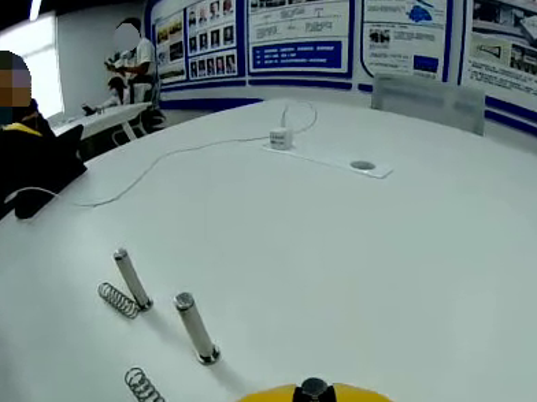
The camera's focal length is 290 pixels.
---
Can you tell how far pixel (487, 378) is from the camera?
roughly 0.124 m
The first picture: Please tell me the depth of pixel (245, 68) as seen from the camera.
roughly 2.849 m
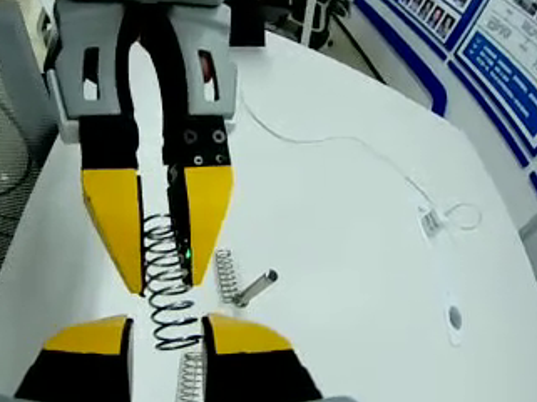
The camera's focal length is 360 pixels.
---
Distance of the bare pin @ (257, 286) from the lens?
roughly 0.302 m
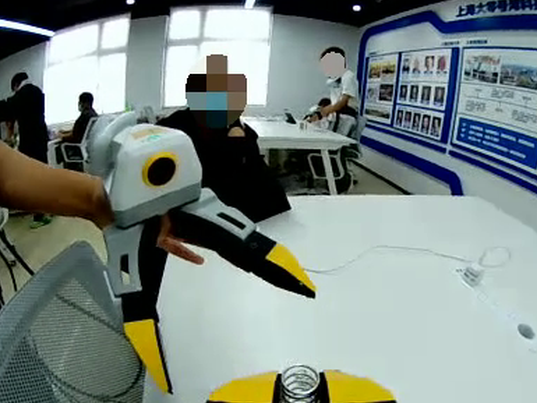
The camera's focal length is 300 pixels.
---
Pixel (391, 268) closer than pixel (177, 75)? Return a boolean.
true
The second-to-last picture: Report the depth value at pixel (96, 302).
roughly 0.256 m
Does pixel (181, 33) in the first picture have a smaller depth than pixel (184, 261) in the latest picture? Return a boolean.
false
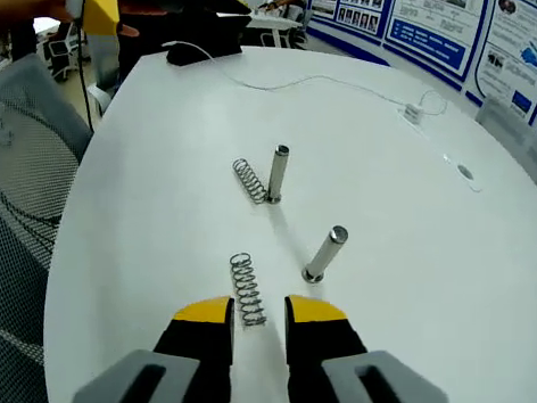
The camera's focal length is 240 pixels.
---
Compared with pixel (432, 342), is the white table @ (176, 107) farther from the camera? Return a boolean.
true
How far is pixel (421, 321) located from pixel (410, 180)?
roughly 0.194 m
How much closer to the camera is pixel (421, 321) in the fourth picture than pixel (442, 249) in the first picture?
0.099 m
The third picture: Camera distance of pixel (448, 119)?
roughly 2.548 m
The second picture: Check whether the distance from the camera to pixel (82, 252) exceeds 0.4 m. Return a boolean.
false
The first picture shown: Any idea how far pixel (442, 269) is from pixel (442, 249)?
roughly 0.032 m
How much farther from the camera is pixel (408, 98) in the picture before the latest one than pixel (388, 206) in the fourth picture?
2.945 m
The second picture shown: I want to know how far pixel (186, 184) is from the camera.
roughly 0.140 m
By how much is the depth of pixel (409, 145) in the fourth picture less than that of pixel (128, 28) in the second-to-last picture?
3.516 m
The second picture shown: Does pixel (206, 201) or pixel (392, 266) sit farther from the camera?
pixel (392, 266)
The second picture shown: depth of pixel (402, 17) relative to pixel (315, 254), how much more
roughly 2.736 m
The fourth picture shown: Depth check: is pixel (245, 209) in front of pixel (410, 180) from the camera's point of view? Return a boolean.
true
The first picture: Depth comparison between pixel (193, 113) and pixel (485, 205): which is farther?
pixel (193, 113)
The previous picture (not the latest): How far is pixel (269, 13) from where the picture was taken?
roughly 4.130 m
